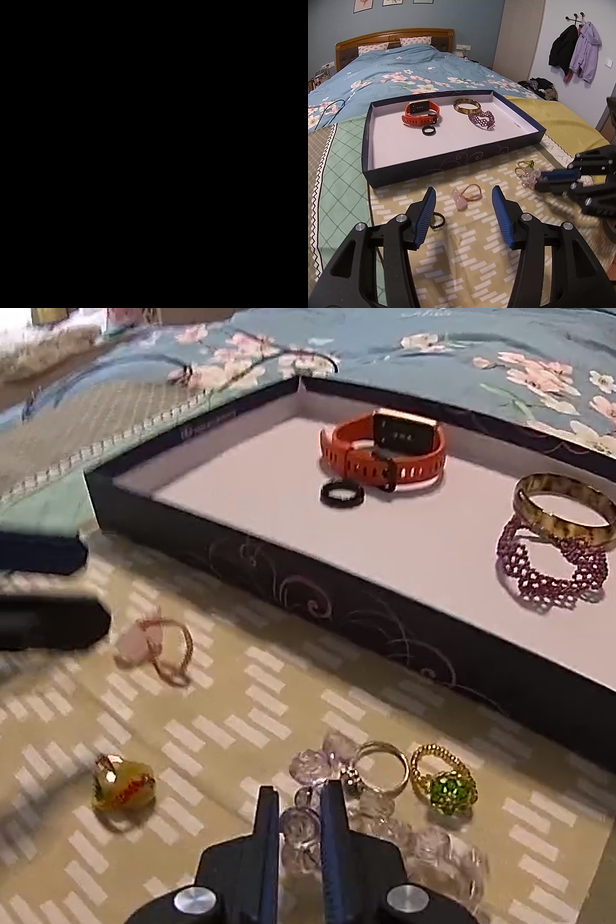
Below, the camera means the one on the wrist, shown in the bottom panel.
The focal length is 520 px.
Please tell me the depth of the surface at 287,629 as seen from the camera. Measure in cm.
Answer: Somewhere near 19.8 centimeters.
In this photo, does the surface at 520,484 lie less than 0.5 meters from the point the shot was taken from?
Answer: Yes.
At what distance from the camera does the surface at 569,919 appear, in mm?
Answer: Roughly 110 millimeters from the viewpoint.
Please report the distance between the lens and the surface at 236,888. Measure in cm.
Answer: It's about 7.9 centimeters away.
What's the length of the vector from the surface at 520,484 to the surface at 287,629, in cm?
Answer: roughly 15.8 centimeters
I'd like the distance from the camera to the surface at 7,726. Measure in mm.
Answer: 165 millimeters, roughly.
